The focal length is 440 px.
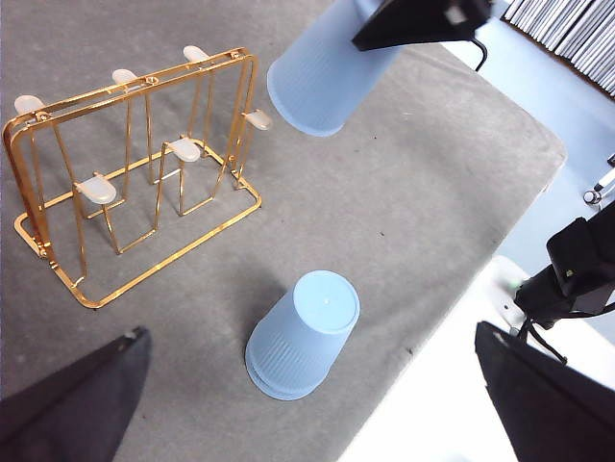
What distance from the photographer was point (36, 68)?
21.99 inches

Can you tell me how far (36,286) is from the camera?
1.341ft

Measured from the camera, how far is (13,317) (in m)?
0.388

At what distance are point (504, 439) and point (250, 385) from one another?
28.2 cm

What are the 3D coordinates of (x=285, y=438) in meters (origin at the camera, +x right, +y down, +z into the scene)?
(-0.026, 0.190, 0.403)

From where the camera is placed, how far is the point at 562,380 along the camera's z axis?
0.088m

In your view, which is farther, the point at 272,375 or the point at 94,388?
the point at 272,375

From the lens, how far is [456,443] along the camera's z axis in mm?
452

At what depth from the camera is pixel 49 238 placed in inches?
17.25

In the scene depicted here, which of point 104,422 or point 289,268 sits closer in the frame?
point 104,422

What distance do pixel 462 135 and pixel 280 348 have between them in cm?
57.7

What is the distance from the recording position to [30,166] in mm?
479

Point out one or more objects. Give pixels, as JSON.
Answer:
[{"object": "held cup", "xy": [323, 81]}]

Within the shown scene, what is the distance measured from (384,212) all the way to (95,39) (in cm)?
47.8

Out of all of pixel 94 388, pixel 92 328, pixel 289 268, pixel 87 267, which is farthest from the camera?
pixel 289 268

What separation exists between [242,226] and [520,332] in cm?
37.4

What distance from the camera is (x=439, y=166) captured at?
0.712 metres

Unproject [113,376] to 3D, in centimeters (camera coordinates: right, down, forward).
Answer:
(-4.7, 3.4, 10.2)
